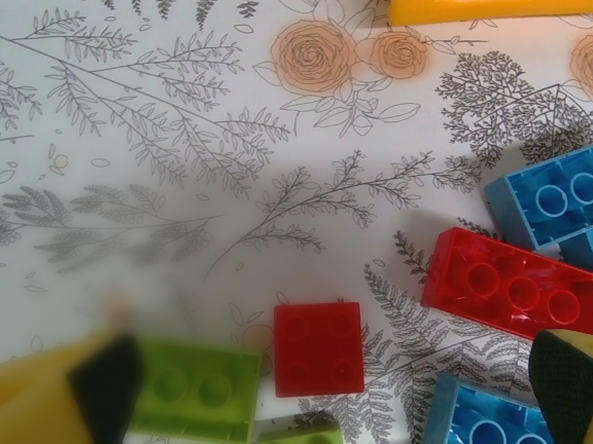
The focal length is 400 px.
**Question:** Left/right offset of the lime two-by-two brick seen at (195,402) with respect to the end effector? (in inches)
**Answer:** 2 to the left

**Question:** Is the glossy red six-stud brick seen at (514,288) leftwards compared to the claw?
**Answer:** nope

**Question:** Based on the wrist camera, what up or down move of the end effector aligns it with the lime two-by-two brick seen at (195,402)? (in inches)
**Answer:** 2 down

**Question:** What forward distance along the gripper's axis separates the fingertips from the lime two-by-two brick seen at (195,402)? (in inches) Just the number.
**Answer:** 1

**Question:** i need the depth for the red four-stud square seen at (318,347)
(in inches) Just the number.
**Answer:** 6

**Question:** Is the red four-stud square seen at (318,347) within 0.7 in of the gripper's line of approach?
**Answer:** nope

